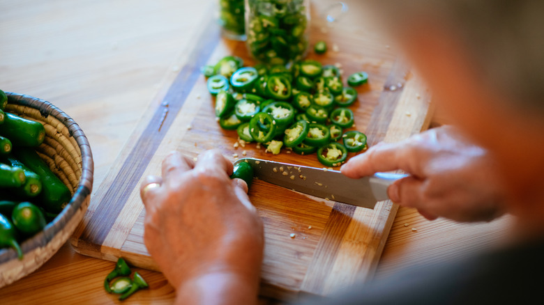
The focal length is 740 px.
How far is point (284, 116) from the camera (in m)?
0.82
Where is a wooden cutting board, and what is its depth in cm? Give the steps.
Pixel: (277, 207)
Edge pixels: (91, 205), (425, 127)
Apparent size = √((425 - 91)² + (205 - 127)²) = 343 px
Physical size ≈ 36.4 cm
Depth = focal length · physical size / apparent size = 740 · 36.4 / 343 = 78.5 cm
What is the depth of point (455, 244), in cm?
73.5
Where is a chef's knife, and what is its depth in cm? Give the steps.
Pixel: (325, 182)
Edge pixels: (234, 163), (386, 193)
Apparent size = √((386 - 234)² + (193 - 163)²) = 155 px
Physical size ≈ 15.8 cm
Depth = focal length · physical size / apparent size = 740 · 15.8 / 155 = 75.4 cm
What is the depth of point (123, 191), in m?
0.78
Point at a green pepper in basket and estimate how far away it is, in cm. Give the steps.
Pixel: (28, 219)
Edge pixels: (14, 207), (41, 230)
Apparent size = √((41 - 14)² + (230 - 207)²) = 35 px
Physical size ≈ 3.1 cm
Depth = focal length · physical size / apparent size = 740 · 3.1 / 35 = 65.5 cm
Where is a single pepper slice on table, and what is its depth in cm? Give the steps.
Pixel: (332, 154)
Edge pixels: (317, 156), (346, 152)
Apparent size = √((346 - 317)² + (156 - 152)²) = 29 px
Physical size ≈ 3.2 cm
Depth = focal length · physical size / apparent size = 740 · 3.2 / 29 = 81.7 cm
